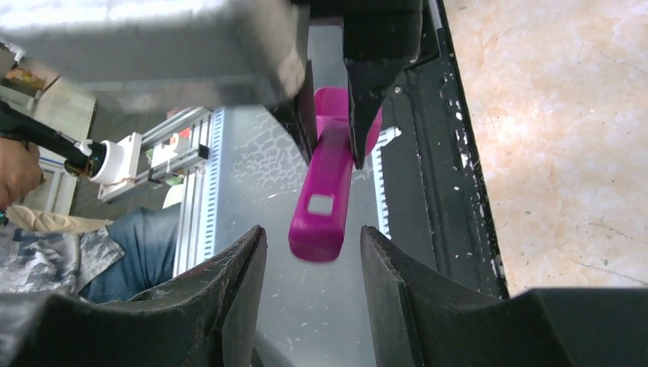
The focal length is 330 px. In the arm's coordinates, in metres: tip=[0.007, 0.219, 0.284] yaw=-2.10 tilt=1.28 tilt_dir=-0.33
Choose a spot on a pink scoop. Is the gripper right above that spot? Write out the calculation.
Pink scoop: at (315, 233)
Where the gripper would land: (315, 231)
Offset right in the picture ≈ 0.008 m
Offset up in the picture ≈ -0.004 m
Picture right, in the arm's axes = (cos(yaw), sin(yaw)) = (cos(-2.10), sin(-2.10)) = (-0.505, -0.863)
Picture up, in the arm's axes = (-sin(yaw), cos(yaw)) = (0.863, -0.505)
Move = offset right * picture right + offset up * picture up = 0.008 * (-0.505, -0.863) + (-0.004) * (0.863, -0.505) = (-0.007, -0.005) m
Target = tip + move = (0.007, 0.219) + (-0.007, -0.005) = (0.000, 0.214) m
Distance to move = sqrt((-0.007)^2 + (-0.005)^2) = 0.009 m
Lined up (within 0.02 m)? 0.009 < 0.02, so yes
